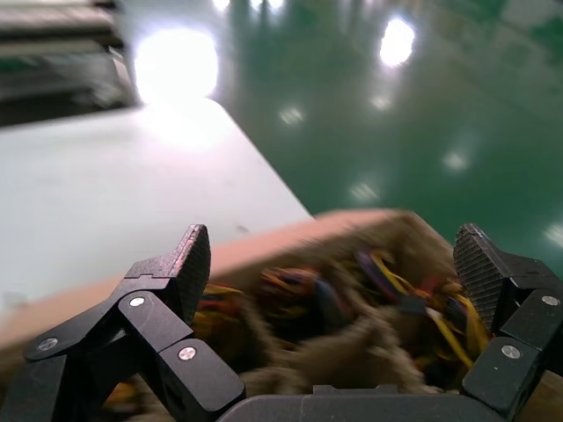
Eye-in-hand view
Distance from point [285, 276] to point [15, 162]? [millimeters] Just about 760 mm.
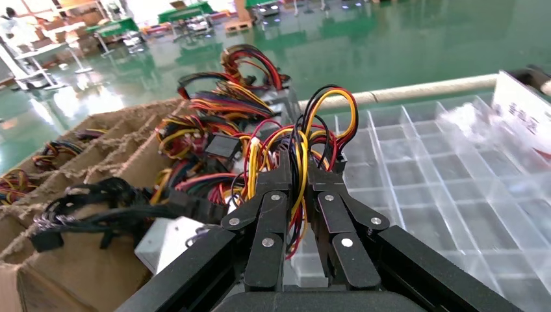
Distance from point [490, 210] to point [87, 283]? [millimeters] Just about 539 mm.
